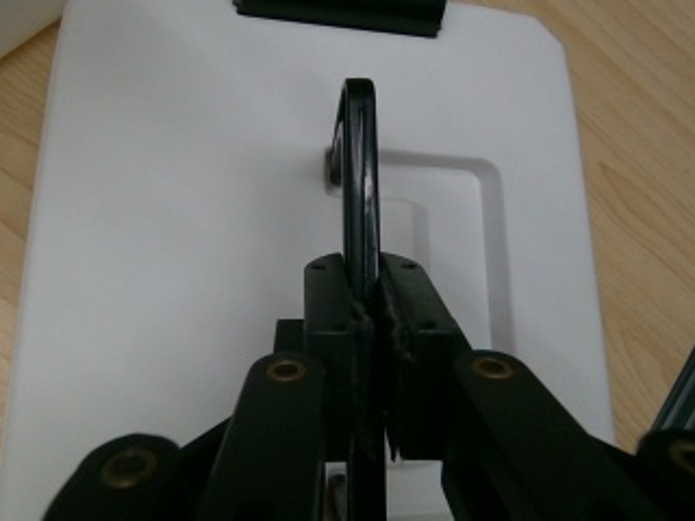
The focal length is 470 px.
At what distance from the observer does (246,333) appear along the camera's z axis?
0.545 ft

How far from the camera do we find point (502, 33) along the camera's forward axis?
0.700 feet

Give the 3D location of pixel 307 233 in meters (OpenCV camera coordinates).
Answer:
(-0.015, -0.010, 0.177)

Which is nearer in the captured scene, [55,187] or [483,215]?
[55,187]

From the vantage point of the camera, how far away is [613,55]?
0.746 ft

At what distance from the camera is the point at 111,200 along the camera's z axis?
0.527 feet

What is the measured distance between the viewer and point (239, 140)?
0.579 feet

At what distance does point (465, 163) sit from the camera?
0.650 ft

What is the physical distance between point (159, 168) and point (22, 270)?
5.7 centimetres

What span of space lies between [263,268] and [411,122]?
3.33 inches

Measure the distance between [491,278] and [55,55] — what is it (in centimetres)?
18.5

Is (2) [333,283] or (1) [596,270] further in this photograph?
(1) [596,270]

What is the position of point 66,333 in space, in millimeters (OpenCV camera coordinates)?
(-94, 24, 151)

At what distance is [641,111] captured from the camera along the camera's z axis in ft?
0.743

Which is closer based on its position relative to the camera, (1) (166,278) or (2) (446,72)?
(1) (166,278)

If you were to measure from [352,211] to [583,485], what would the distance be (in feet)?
0.204

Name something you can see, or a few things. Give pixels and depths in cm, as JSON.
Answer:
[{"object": "lid", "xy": [183, 218], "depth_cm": 16.6}]

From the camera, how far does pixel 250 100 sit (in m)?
0.180
